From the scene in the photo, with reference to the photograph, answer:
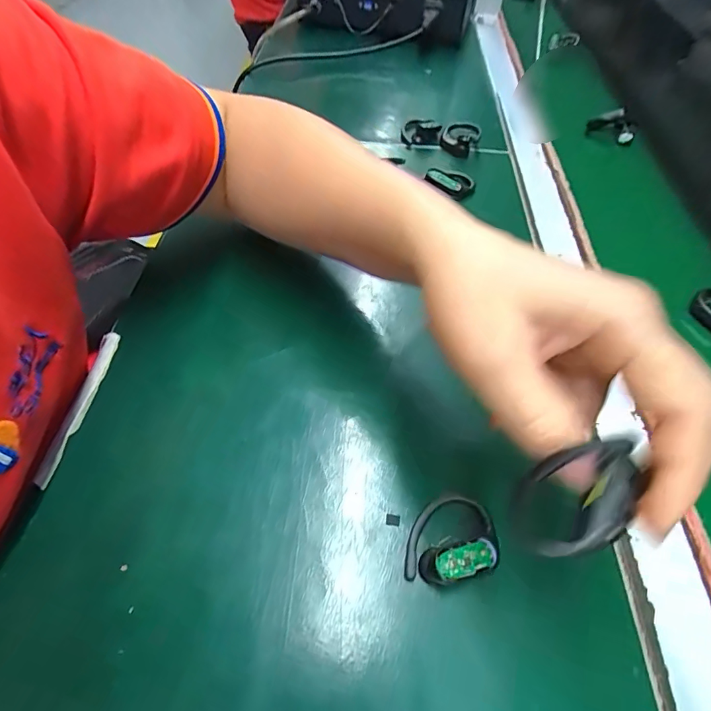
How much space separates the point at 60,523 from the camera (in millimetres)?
214

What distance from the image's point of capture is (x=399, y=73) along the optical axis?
541mm

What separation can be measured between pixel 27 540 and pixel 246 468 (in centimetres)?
10.5

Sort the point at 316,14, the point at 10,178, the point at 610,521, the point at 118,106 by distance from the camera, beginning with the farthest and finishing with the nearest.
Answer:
the point at 316,14, the point at 118,106, the point at 10,178, the point at 610,521

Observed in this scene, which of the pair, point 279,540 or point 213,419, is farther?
point 213,419

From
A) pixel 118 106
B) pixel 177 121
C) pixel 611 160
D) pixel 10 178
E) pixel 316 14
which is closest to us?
pixel 10 178

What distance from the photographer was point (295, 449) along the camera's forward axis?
0.24 meters

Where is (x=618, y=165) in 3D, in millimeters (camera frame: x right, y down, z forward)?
(315, -228, 524)

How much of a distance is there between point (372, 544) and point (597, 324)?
0.479 ft

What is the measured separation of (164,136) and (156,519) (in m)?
0.20

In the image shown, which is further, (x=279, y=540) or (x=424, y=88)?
(x=424, y=88)

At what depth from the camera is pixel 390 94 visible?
54.5 cm

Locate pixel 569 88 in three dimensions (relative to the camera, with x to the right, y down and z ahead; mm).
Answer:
(343, -427, 700)

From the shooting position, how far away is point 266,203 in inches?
10.13

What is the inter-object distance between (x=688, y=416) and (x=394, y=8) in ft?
2.25

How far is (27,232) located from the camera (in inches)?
7.54

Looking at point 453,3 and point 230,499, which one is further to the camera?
point 453,3

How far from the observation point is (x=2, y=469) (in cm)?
19.0

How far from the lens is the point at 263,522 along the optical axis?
0.719ft

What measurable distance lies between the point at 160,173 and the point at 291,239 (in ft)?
0.25

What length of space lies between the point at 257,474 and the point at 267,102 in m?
0.22

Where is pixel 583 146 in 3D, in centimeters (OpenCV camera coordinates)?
(26.6, -24.4, 51.0)

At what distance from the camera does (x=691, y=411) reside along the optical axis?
0.416 ft
